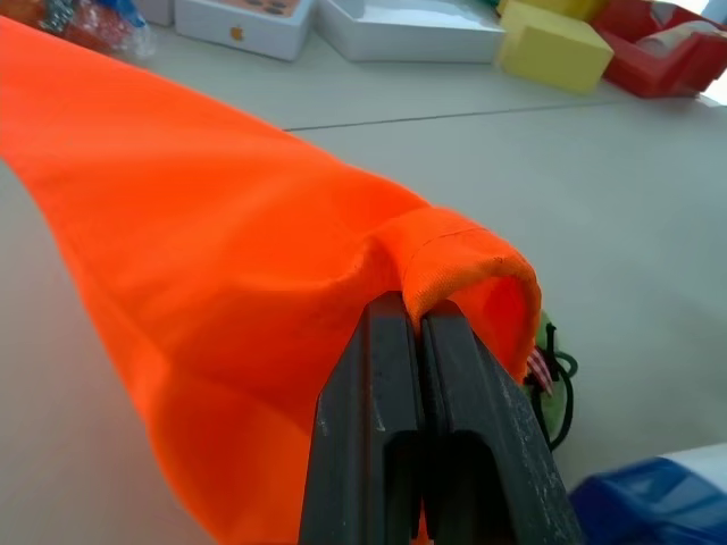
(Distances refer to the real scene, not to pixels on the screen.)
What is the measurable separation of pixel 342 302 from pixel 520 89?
0.419 metres

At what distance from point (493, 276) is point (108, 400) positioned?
12.3 cm

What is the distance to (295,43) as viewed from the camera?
347 mm

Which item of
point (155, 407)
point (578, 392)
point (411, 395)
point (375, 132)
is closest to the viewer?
point (411, 395)

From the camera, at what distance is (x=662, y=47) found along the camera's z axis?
52.3 cm

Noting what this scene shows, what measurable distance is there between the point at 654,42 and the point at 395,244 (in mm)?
617

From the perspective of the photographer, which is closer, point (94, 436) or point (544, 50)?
point (94, 436)

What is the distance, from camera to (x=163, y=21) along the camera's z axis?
0.344 meters

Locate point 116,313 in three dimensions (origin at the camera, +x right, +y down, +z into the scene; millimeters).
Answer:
(-79, 13, 143)

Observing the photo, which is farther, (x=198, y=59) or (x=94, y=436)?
(x=198, y=59)

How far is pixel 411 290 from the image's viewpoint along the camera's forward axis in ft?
0.262

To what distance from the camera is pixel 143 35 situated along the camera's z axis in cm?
29.6

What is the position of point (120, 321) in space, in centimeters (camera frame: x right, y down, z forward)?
(-7.8, 1.5, 14.3)

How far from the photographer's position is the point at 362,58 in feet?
1.276

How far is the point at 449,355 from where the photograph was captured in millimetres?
68

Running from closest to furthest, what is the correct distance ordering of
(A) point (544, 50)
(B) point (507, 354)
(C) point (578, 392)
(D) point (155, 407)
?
(B) point (507, 354)
(D) point (155, 407)
(C) point (578, 392)
(A) point (544, 50)

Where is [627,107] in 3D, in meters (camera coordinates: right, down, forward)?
(0.294, -0.186, 0.493)

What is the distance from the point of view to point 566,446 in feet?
0.554

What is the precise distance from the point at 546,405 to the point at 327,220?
101 millimetres

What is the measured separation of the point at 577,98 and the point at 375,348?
19.71 inches

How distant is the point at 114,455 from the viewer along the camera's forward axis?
12.8 centimetres

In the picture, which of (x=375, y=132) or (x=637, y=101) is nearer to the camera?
(x=375, y=132)
